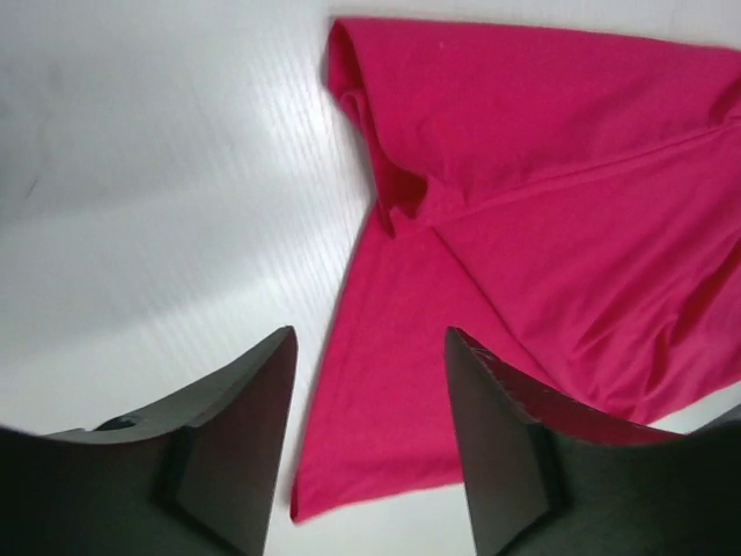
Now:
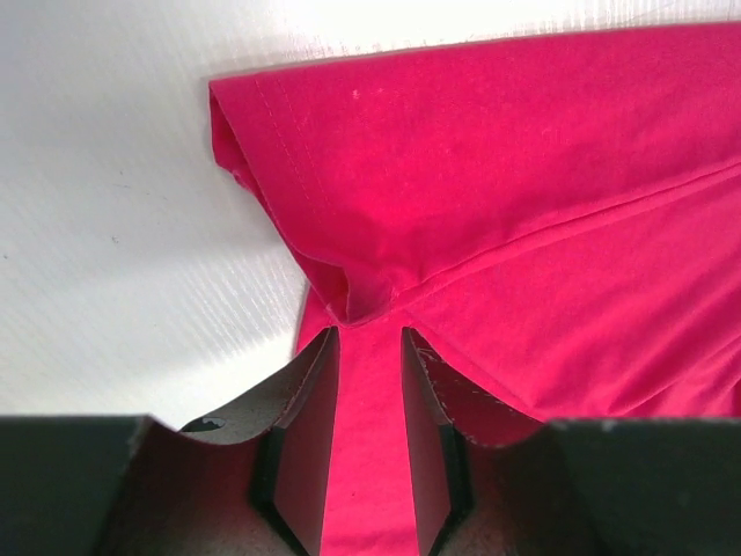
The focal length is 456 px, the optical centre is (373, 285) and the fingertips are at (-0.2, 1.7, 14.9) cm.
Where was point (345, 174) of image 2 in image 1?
[424, 108]
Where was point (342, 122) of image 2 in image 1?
[428, 65]
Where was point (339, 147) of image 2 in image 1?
[424, 85]
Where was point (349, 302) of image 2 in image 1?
[420, 207]
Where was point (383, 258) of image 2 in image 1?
[446, 179]
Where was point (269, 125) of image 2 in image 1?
[382, 57]
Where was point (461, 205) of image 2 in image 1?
[494, 150]
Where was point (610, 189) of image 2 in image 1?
[592, 154]
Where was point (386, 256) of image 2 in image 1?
[447, 177]
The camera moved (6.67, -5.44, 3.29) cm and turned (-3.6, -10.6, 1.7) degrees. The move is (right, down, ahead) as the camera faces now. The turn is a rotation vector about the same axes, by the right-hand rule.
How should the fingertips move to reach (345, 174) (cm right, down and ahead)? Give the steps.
In image 1: (424, 108)
Lens distortion: small
Without the rotation = (424, 108) rotated by (3.6, 10.6, -1.7) degrees = (509, 64)
Shift in x = 509 - 345 = 164 px
Pixels from centre = 509 - 373 = 136 px
Depth = (focal length * move right - pixels from centre * move ahead) / shift = (456 * 6.67 - 136 * 3.29) / 164 = (3041.52 - 447.44) / 164 = 2594.08 / 164 = 15.8 cm
Right of the camera = (x - centre x) * depth / focal length = (345 - 373) * 15.8 / 456 = -1.0 cm
Down from the camera = (y - centre y) * depth / focal length = (174 - 285) * 15.8 / 456 = -3.8 cm
From the fingertips = (right, down, depth) - fingertips = (-1.0, -3.8, 15.8) - (-0.2, 1.7, 14.9) = (-0.8, -5.5, 0.9) cm
Is that point where the fingertips would close? no
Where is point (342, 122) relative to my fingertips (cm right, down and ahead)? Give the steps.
In image 1: (428, 65)
Lens distortion: small
Without the rotation = (428, 65) rotated by (3.6, 10.6, -1.7) degrees = (512, 16)
Shift in x = 512 - 342 = 170 px
Pixels from centre = 512 - 373 = 139 px
Depth = (focal length * move right - pixels from centre * move ahead) / shift = (456 * 6.67 - 139 * 3.29) / 170 = (3041.52 - 457.31) / 170 = 2584.21 / 170 = 15.2 cm
Right of the camera = (x - centre x) * depth / focal length = (342 - 373) * 15.2 / 456 = -1.0 cm
Down from the camera = (y - centre y) * depth / focal length = (122 - 285) * 15.2 / 456 = -5.4 cm
From the fingertips = (right, down, depth) - fingertips = (-1.0, -5.4, 15.2) - (-0.2, 1.7, 14.9) = (-0.8, -7.1, 0.3) cm
Is that point where the fingertips would close? no
